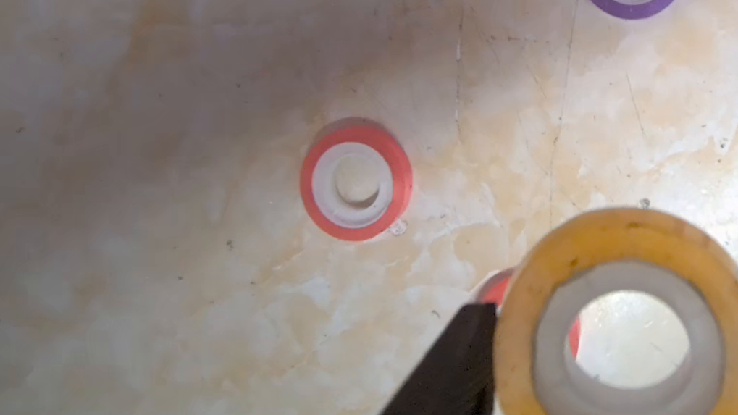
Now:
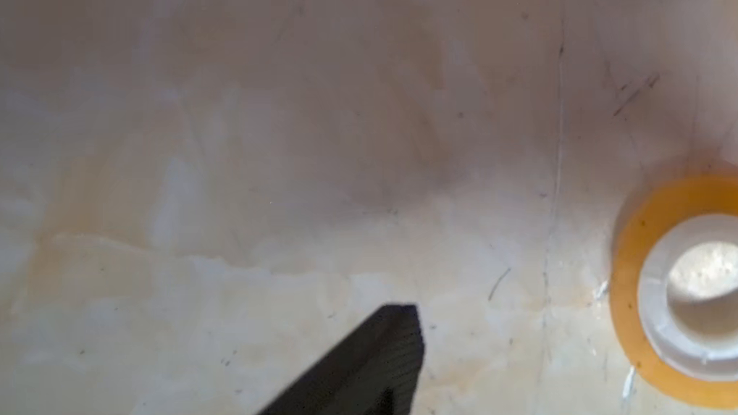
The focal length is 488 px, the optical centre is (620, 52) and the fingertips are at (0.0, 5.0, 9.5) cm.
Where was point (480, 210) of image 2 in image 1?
out of view
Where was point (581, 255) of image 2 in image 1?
out of view
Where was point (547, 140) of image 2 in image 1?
out of view
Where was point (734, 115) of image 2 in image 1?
out of view
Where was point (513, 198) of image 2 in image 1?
out of view
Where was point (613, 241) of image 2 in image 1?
out of view
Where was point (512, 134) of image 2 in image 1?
out of view
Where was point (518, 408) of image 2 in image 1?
[401, 77]
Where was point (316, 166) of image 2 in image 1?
out of view
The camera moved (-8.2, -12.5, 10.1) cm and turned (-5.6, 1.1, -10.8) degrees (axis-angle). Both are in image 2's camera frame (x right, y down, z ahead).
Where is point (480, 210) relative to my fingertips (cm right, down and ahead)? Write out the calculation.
Same point in image 1: out of view, so can't triangulate
Depth ~ 12.7 cm
Right of the camera ~ -3.7 cm
Down from the camera ~ 3.9 cm
Offset = (right, down, depth) - fingertips = (-3.7, 3.9, 12.7) - (0.0, 5.0, 9.5) = (-3.7, -1.1, 3.2) cm
Between the fingers? no
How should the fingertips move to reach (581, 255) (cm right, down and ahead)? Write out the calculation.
Same point in image 1: out of view, so can't triangulate
Depth ~ 12.8 cm
Right of the camera ~ -1.0 cm
Down from the camera ~ 5.0 cm
Offset = (right, down, depth) - fingertips = (-1.0, 5.0, 12.8) - (0.0, 5.0, 9.5) = (-1.0, 0.0, 3.3) cm
Between the fingers? no
